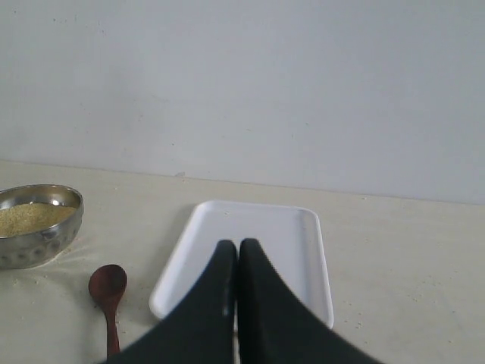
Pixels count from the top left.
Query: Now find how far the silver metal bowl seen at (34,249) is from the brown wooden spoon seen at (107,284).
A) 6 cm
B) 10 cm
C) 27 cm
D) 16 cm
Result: B
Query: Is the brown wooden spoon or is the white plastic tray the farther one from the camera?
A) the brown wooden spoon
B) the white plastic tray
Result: B
